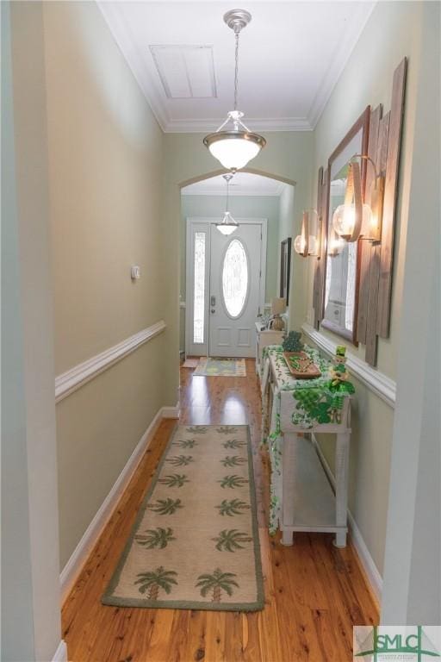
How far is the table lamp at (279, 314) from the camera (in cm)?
459.0
